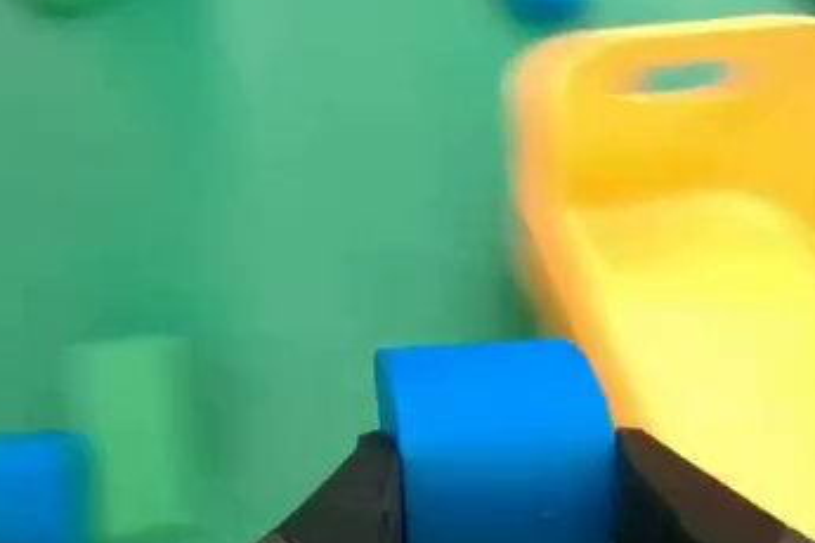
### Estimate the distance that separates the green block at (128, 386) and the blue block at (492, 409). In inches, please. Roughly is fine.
7 in.

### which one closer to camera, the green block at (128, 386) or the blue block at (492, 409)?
The blue block.

